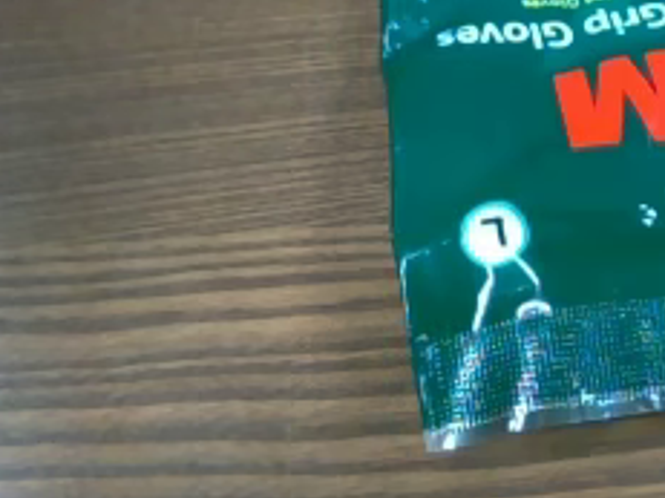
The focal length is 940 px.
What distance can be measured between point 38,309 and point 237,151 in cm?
6.3

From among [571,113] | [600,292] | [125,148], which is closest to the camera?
[600,292]

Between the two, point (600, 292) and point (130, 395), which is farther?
point (130, 395)

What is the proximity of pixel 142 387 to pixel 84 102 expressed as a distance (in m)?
0.08

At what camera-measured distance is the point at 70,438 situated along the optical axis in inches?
8.90

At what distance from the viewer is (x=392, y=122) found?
0.23m

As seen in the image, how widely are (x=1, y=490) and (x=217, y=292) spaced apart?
64 mm

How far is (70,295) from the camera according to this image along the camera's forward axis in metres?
0.24

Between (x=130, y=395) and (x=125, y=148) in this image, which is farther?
(x=125, y=148)

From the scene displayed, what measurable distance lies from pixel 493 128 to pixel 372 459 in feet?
0.28

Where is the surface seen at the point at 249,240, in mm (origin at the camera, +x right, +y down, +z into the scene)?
(-20, -2, 246)

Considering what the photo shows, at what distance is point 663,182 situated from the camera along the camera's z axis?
0.706 feet

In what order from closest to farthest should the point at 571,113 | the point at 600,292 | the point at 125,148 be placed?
the point at 600,292, the point at 571,113, the point at 125,148

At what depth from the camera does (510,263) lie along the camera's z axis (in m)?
0.21

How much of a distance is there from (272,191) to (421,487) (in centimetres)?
8.6

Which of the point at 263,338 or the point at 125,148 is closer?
the point at 263,338

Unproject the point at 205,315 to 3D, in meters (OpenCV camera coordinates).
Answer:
(-0.030, 0.016, 0.238)

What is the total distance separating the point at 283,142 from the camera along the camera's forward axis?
25.7 cm

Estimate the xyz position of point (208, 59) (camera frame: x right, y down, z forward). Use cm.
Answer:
(-3.4, -5.4, 27.0)

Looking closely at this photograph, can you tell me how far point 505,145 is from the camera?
225 mm

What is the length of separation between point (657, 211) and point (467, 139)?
4.9 centimetres

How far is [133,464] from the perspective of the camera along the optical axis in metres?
0.22

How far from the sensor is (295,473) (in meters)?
0.22
